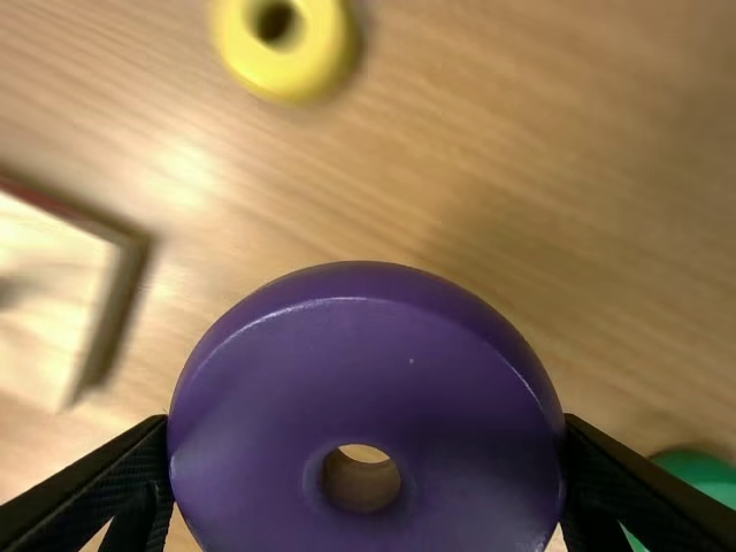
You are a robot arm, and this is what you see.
Question: At what distance from the camera does point (482,192) appear?
(A) 9 cm
(B) 2 cm
(C) 18 cm
(D) 4 cm
Answer: (C)

Question: What's the z-distance of point (630,431) from the camera?
(A) 30 cm
(B) 20 cm
Answer: (B)

Question: Roughly how much farther back than point (214,397) is point (671,254)?
(A) 3 cm
(B) 10 cm
(C) 17 cm
(D) 6 cm
Answer: (B)

Question: Which lies at a shorter distance from the camera: point (337,530) or point (125,69)?
(A) point (337,530)
(B) point (125,69)
Answer: (A)

Question: need distance point (337,530) to point (214,397)
(A) 3 cm
(B) 2 cm
Answer: (A)

Question: Depth of point (658,24) from the viewer?
(A) 30 cm
(B) 16 cm
Answer: (B)

